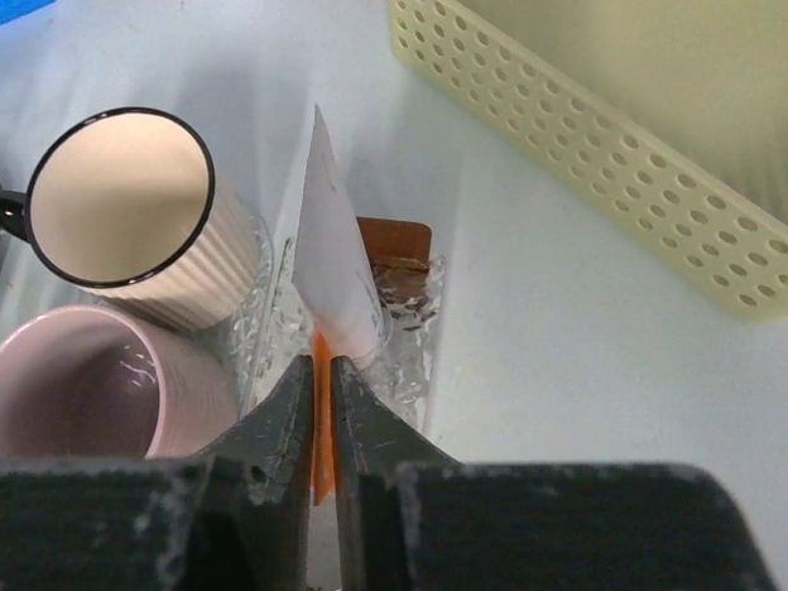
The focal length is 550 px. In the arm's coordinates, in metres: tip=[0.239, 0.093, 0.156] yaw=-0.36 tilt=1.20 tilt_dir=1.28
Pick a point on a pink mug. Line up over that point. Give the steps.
Pink mug: pixel (92, 385)
Going straight down, the gripper lands at: (370, 421)
Offset right in the image: about -0.144 m
Offset up in the image: about 0.017 m
Image right, in the arm's axes = (cos(yaw), sin(yaw)) = (cos(-0.36), sin(-0.36)) = (0.936, -0.352)
Image up, in the arm's axes = (-sin(yaw), cos(yaw)) = (0.352, 0.936)
Move = offset right * image right + offset up * image up = -0.144 * (0.936, -0.352) + 0.017 * (0.352, 0.936) = (-0.129, 0.067) m
Goal = tip + move = (0.239, 0.093) + (-0.129, 0.067) = (0.110, 0.160) m
Distance to move = sqrt((-0.129)^2 + 0.067^2) = 0.145 m
Already lined up (within 0.02 m)? 0.145 >= 0.02, so no
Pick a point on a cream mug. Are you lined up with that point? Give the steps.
Cream mug: pixel (126, 215)
Going straight down, the gripper lands at: (370, 421)
Offset right in the image: about -0.119 m
Offset up in the image: about 0.101 m
Image right, in the arm's axes = (cos(yaw), sin(yaw)) = (cos(-0.36), sin(-0.36)) = (0.936, -0.352)
Image up, in the arm's axes = (-sin(yaw), cos(yaw)) = (0.352, 0.936)
Move = offset right * image right + offset up * image up = -0.119 * (0.936, -0.352) + 0.101 * (0.352, 0.936) = (-0.076, 0.136) m
Goal = tip + move = (0.239, 0.093) + (-0.076, 0.136) = (0.163, 0.229) m
Distance to move = sqrt((-0.076)^2 + 0.136^2) = 0.156 m
Lined up (within 0.02 m)? 0.156 >= 0.02, so no
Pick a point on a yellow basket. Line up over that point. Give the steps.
Yellow basket: pixel (677, 101)
Going straight down, the gripper lands at: (370, 421)
Offset right in the image: about 0.186 m
Offset up in the image: about 0.182 m
Image right, in the arm's axes = (cos(yaw), sin(yaw)) = (cos(-0.36), sin(-0.36)) = (0.936, -0.352)
Image up, in the arm's axes = (-sin(yaw), cos(yaw)) = (0.352, 0.936)
Move = offset right * image right + offset up * image up = 0.186 * (0.936, -0.352) + 0.182 * (0.352, 0.936) = (0.238, 0.105) m
Goal = tip + move = (0.239, 0.093) + (0.238, 0.105) = (0.477, 0.198) m
Distance to move = sqrt(0.238^2 + 0.105^2) = 0.260 m
Already lined up (within 0.02 m)? 0.260 >= 0.02, so no
